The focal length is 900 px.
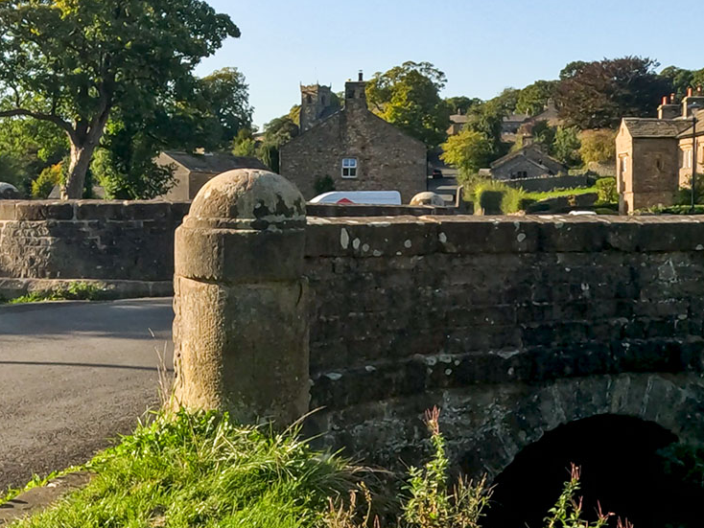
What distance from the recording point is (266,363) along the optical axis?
16.5 ft

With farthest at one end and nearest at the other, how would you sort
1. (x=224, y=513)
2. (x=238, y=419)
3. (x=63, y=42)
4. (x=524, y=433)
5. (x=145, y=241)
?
1. (x=63, y=42)
2. (x=145, y=241)
3. (x=524, y=433)
4. (x=238, y=419)
5. (x=224, y=513)

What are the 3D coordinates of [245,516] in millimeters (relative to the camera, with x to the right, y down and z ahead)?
(-477, 1127, 4000)

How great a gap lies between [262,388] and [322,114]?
196 feet

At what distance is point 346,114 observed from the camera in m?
46.4

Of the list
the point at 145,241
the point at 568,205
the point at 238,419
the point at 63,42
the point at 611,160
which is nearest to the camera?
the point at 238,419

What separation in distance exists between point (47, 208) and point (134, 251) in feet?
4.58

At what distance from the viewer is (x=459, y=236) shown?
6.11 metres

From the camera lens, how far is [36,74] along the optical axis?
29004 millimetres

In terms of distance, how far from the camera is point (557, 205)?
46796mm

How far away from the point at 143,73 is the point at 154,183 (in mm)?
7678

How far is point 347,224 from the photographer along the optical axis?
5.60m

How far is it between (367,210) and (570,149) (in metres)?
60.1

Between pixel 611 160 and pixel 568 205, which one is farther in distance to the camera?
pixel 611 160

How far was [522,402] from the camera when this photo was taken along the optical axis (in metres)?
6.46

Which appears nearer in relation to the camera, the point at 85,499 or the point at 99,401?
the point at 85,499

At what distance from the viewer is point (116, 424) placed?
6086 mm

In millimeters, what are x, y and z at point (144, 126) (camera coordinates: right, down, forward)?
(-6824, -4509, 29828)

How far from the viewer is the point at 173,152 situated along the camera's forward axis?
47.1 meters

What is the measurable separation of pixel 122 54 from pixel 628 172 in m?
31.1

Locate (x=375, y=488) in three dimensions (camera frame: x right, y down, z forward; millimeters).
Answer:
(142, 1355, 5380)

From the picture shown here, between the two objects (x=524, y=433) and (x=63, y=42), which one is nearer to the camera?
(x=524, y=433)

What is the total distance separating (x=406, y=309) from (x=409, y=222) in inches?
22.6
